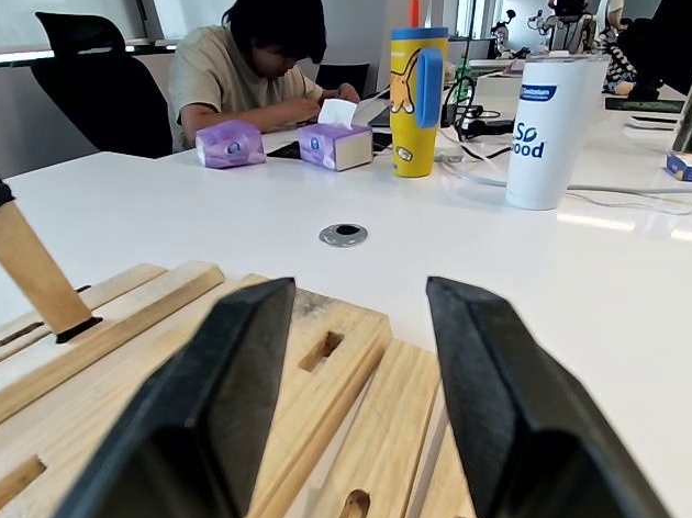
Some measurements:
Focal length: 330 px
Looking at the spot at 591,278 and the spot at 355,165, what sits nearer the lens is the spot at 591,278.
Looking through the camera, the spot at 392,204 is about 47 cm away.
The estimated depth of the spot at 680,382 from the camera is 20 cm.
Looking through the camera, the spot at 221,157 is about 66 cm away.
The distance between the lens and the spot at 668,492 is 14 cm.
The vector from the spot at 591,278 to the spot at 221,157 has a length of 62 cm.
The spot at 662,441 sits 17 cm from the camera.
